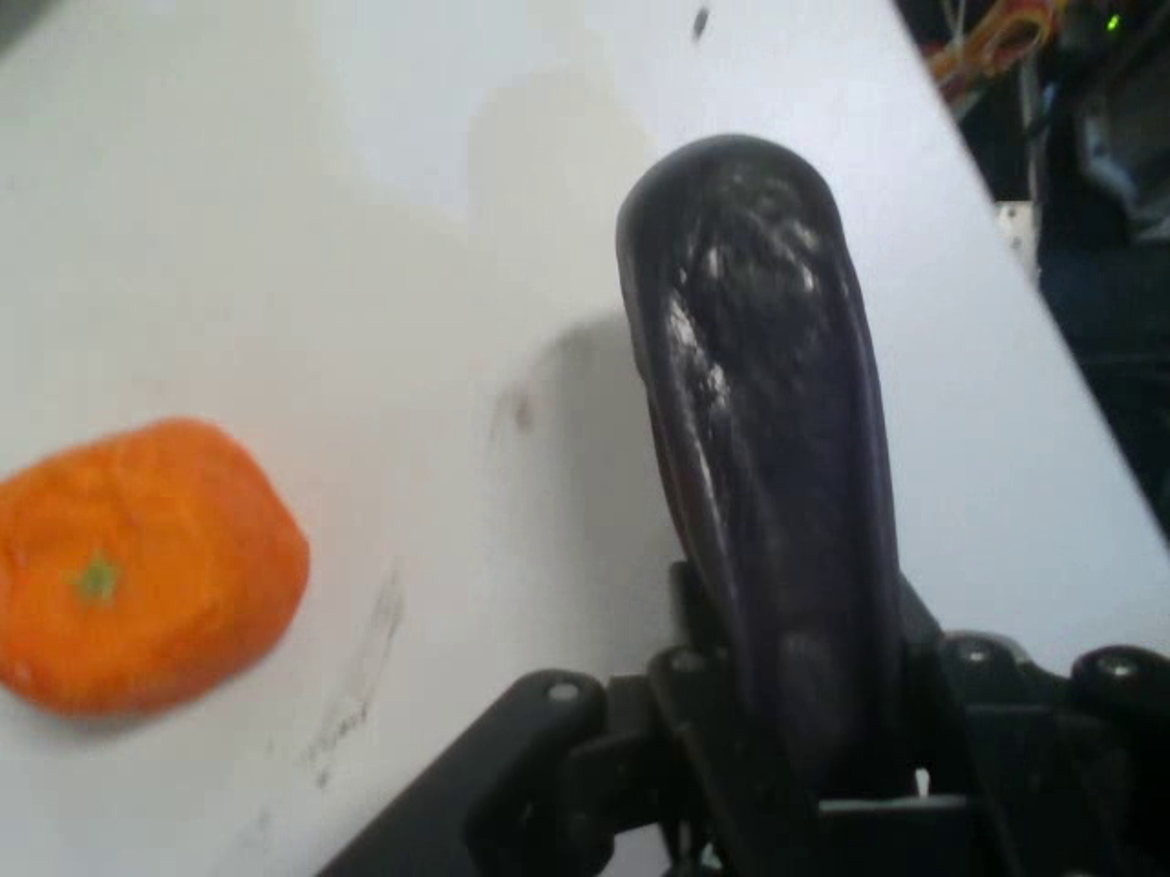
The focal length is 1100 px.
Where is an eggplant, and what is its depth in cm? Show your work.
Position in the image: (768, 457)
Edge pixels: (710, 137), (836, 766)
Apparent span = sqrt((836 - 710)**2 + (766 - 137)**2) = 641 px
Actual span ~ 9.3 cm
Depth = focal length * actual span / apparent span = 1100 * 9.3 / 641 = 16.0 cm
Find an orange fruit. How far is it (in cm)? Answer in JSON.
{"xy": [143, 565], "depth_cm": 20.4}
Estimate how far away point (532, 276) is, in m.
0.259
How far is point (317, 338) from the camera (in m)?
0.254
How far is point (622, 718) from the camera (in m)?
0.139
